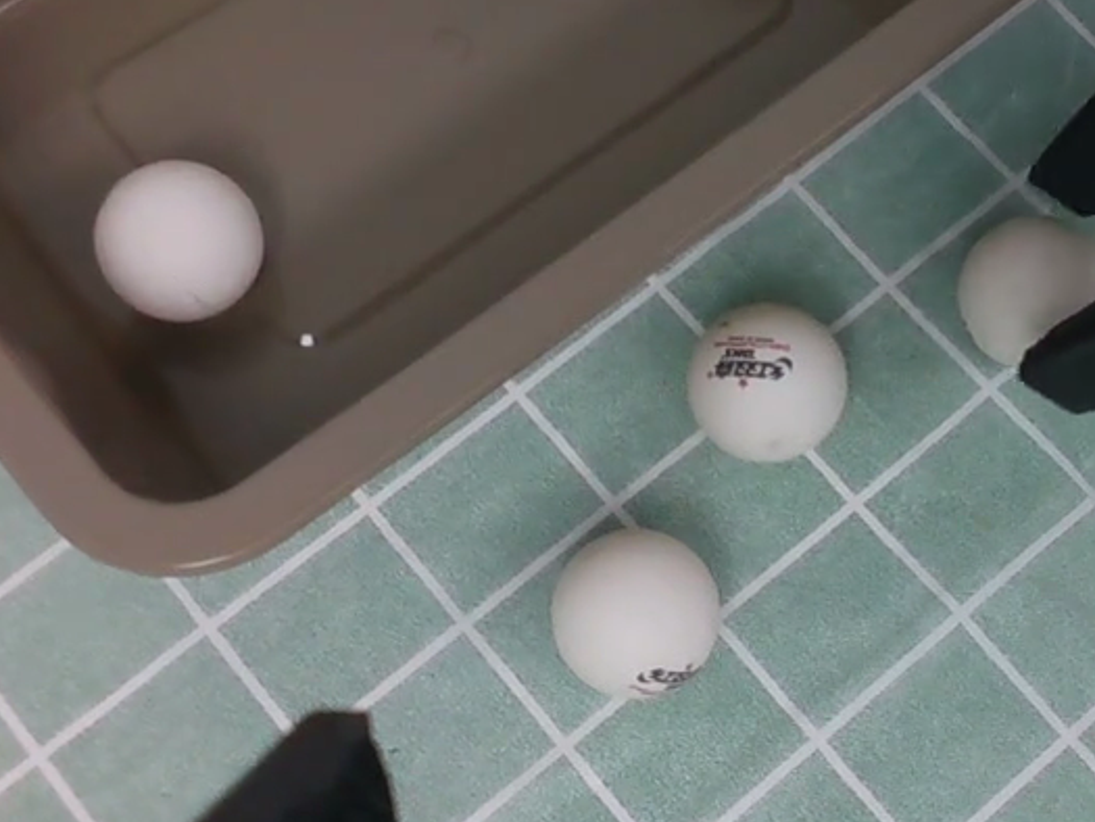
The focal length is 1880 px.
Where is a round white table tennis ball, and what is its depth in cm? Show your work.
Position in the image: (635, 612)
Opposite edges: (551, 614), (720, 614)
Apparent size = 720 - 551 = 169 px
Real size: about 3.9 cm
Depth = focal length * real size / apparent size = 1880 * 3.9 / 169 = 43.4 cm
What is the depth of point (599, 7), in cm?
53.2
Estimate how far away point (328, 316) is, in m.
0.494
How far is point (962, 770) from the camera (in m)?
0.459
